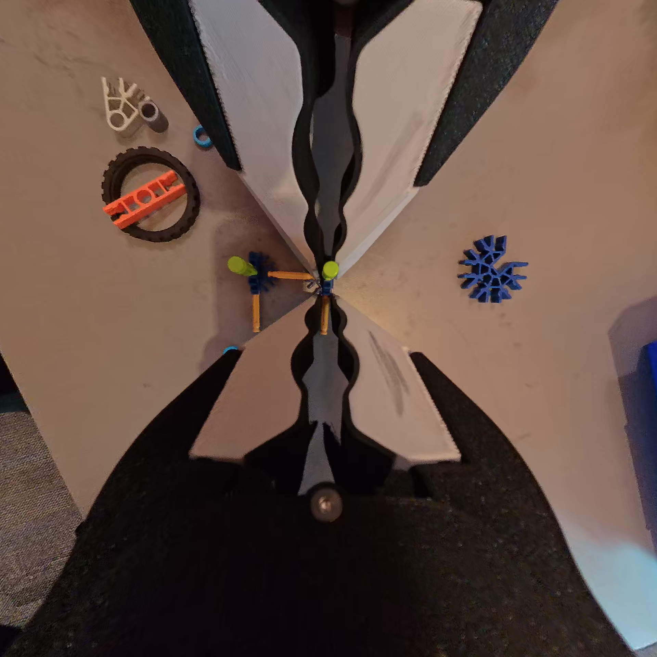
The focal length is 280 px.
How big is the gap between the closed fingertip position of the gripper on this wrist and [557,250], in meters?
0.137

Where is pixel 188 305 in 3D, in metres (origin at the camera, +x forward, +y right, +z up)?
(0.151, -0.077, 0.013)

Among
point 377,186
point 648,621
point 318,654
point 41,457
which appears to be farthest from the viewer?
point 41,457

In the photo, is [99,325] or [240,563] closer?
[240,563]

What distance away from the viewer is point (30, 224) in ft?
0.461

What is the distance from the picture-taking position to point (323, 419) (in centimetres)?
16.4

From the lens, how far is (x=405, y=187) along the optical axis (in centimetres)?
9.0

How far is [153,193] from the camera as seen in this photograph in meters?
0.137

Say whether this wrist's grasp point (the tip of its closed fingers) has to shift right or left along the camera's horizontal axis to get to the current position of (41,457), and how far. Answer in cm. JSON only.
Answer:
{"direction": "left", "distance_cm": 90.8}

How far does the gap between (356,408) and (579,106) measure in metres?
0.210

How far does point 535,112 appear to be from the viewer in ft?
0.497

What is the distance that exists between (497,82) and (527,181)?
11.8 centimetres

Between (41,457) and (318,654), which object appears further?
(41,457)

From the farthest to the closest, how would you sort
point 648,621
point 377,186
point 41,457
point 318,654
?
point 41,457
point 648,621
point 377,186
point 318,654

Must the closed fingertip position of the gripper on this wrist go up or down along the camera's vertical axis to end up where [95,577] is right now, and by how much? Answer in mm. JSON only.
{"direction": "down", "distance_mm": 56}

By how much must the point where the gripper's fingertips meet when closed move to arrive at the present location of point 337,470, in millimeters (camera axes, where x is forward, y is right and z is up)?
(15, 5, -101)

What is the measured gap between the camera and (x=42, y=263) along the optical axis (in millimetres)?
143

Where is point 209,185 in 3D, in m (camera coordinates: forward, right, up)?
(0.145, -0.062, 0.075)

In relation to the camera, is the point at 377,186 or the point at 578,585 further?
the point at 377,186

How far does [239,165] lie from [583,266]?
19.6 cm

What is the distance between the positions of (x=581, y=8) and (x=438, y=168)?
16.9cm

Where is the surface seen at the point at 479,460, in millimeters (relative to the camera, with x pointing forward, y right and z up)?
(63, 35, -30)

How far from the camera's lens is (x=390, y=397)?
0.258 ft

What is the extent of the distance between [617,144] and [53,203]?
1.006 ft

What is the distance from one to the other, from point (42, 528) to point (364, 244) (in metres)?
1.405

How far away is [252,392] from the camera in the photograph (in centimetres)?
8.0

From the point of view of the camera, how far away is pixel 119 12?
0.434ft
